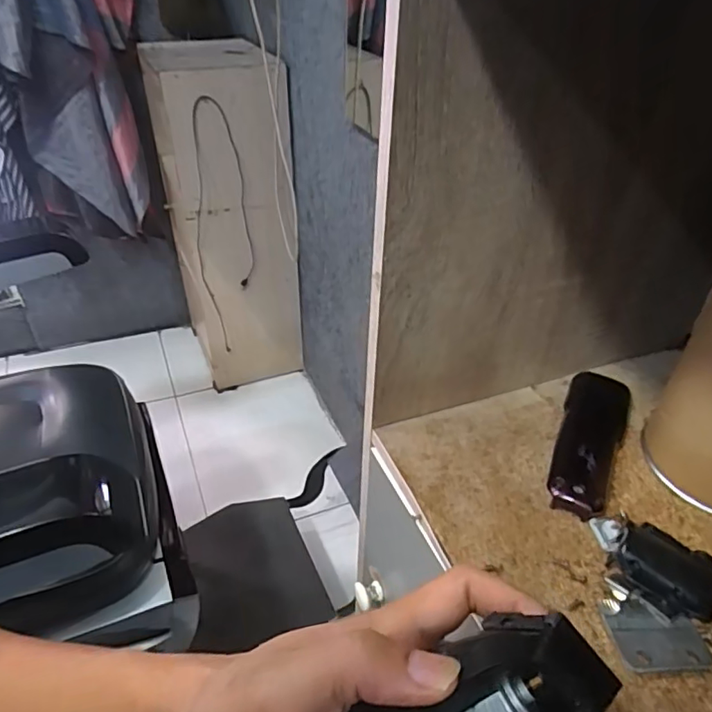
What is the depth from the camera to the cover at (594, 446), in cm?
38.0
